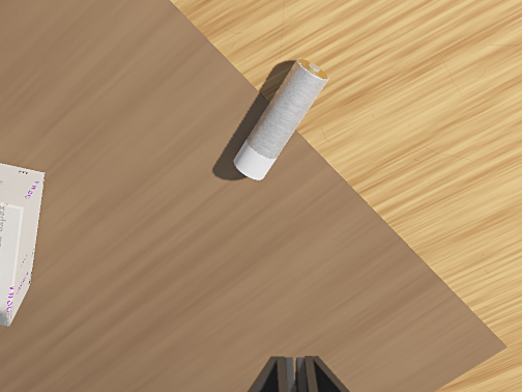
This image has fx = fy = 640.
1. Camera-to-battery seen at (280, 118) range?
9.6 inches.
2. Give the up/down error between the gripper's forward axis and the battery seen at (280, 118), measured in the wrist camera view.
Up 0.4 inches.
